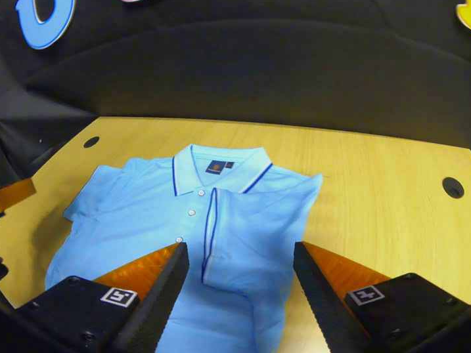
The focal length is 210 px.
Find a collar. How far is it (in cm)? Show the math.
Pixel: (253, 164)
Edges: (172, 170), (270, 166)
Apparent size = sqrt((270 - 172)**2 + (170 - 166)**2) = 98 px
True size ~ 16.9 cm
Depth = focal length * true size / apparent size = 210 * 16.9 / 98 = 36.2 cm
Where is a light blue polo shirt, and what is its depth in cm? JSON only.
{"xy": [209, 197], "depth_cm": 30.1}
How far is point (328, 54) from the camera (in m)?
0.246
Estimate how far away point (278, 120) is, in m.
0.414
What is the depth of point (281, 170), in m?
0.330
